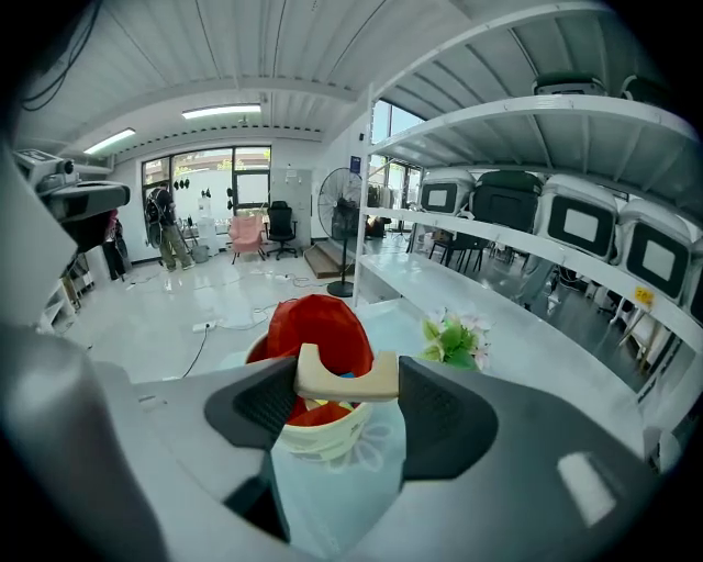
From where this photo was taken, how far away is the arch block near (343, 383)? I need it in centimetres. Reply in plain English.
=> Close to 8.6 cm.
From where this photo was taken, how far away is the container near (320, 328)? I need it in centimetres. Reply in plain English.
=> Close to 26.3 cm.
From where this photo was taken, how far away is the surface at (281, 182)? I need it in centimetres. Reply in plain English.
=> Close to 309.4 cm.
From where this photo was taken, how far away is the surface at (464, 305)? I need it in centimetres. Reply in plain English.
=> Close to 70.9 cm.
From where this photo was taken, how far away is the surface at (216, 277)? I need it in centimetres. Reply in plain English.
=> Close to 213.6 cm.
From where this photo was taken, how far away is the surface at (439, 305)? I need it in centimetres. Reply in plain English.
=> Close to 70.5 cm.
